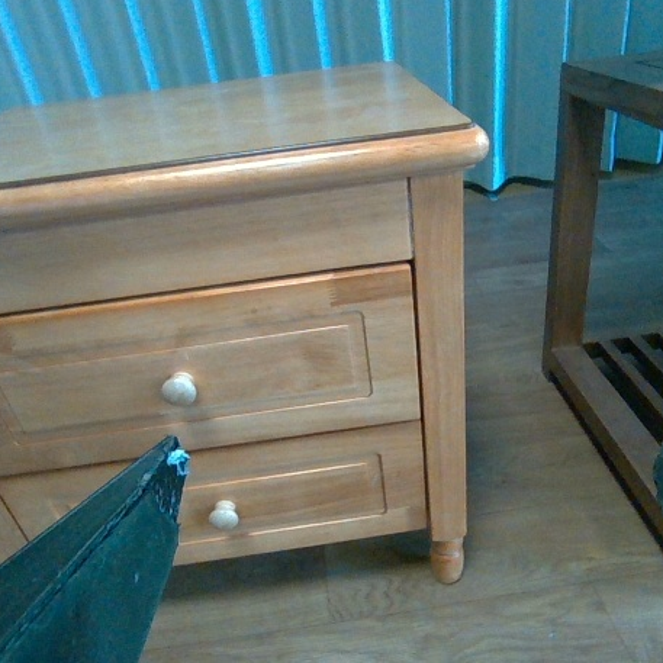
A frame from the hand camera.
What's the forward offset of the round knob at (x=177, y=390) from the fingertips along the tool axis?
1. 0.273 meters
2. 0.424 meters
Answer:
1
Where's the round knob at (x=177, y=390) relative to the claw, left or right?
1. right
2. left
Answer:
2
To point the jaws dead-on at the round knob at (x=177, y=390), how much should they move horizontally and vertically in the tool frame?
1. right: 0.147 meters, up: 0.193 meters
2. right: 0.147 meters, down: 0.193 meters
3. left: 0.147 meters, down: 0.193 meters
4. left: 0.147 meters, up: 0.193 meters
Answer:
3
